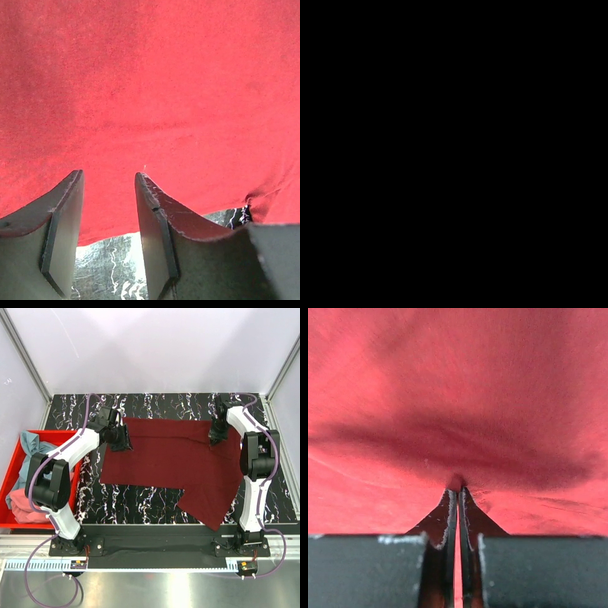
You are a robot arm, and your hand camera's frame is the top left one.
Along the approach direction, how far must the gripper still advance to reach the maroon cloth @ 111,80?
The maroon cloth @ 111,80 is 9.9 cm ahead.
